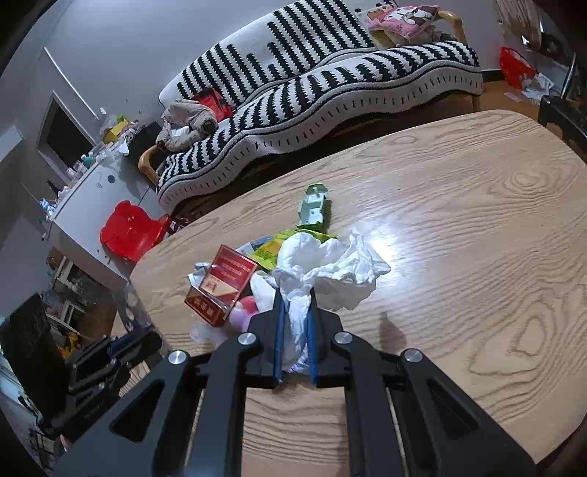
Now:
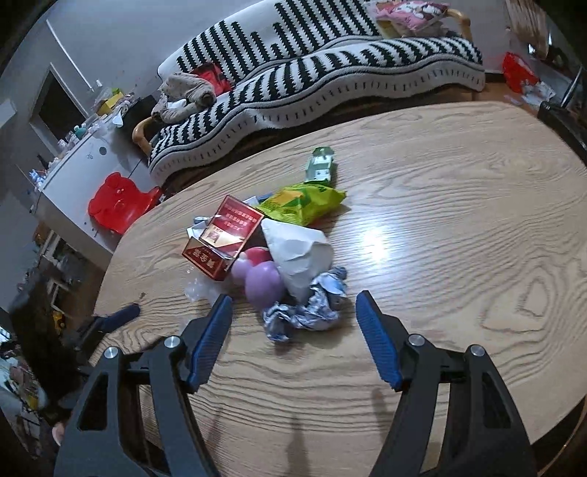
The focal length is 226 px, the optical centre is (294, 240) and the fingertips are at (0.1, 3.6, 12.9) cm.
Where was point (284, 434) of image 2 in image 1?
[280, 462]
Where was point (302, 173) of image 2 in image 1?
[296, 213]
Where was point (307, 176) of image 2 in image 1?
[300, 218]
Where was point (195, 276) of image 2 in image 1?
[198, 320]
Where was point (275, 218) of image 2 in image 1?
[267, 268]
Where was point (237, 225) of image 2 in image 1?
[232, 275]
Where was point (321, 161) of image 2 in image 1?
[315, 200]
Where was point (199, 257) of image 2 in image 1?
[199, 305]
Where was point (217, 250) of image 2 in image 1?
[215, 299]
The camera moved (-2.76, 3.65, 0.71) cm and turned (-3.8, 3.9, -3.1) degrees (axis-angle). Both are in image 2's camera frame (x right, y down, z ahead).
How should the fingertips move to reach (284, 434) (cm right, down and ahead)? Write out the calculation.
Same point in image 1: (280, 462)
Lens distortion: too large to triangulate
Depth ≈ 15.0 cm
Right of the camera ≈ -1.0 cm
Down from the camera ≈ 17.8 cm
Offset = (right, down, depth) - fingertips = (-1.0, 17.8, 15.0) - (0.1, 3.6, 12.9) = (-1.1, 14.2, 2.1) cm
Between the fingers? no
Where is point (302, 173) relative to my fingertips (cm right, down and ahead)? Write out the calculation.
Same point in image 1: (296, 213)
Lens distortion: too large to triangulate
Depth ≈ 34.2 cm
Right of the camera ≈ 1.2 cm
Down from the camera ≈ -10.6 cm
Offset = (right, down, depth) - fingertips = (1.2, -10.6, 34.2) - (0.1, 3.6, 12.9) = (1.1, -14.2, 21.3) cm
Between the fingers? no
